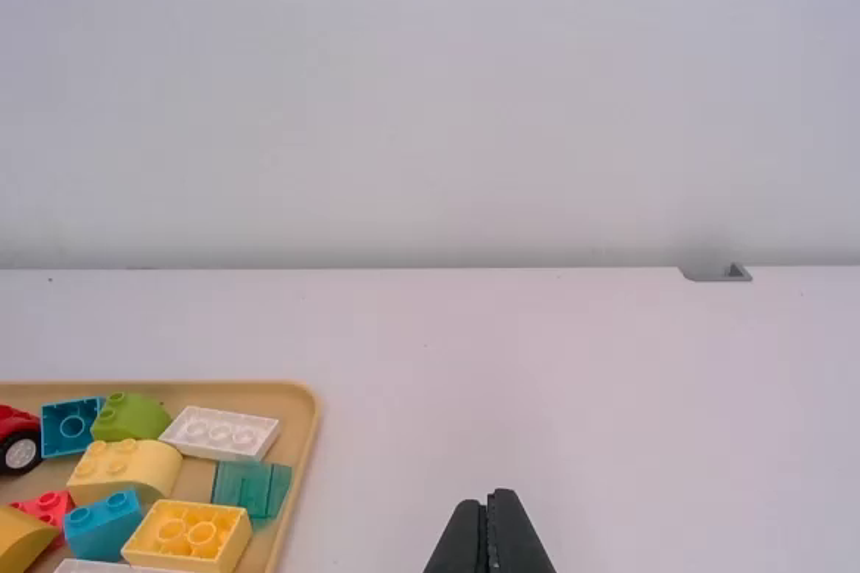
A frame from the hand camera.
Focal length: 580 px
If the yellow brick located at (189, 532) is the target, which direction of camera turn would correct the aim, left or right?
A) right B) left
B)
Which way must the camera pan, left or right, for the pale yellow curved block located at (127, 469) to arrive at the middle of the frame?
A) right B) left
B)
